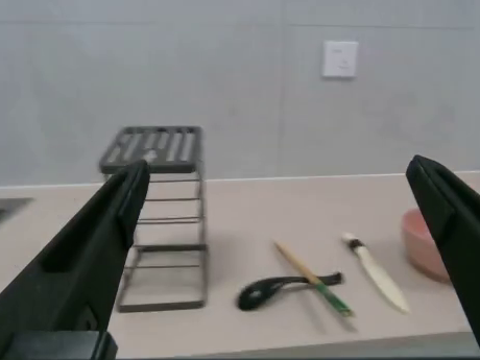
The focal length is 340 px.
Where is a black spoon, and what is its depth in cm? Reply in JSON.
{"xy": [261, 290], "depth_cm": 45.4}
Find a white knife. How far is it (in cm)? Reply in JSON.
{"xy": [379, 276], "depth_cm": 51.0}
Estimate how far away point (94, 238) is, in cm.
9.1
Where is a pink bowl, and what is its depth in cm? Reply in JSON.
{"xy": [423, 255], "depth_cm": 50.0}
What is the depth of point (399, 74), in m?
0.910
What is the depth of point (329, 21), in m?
0.841
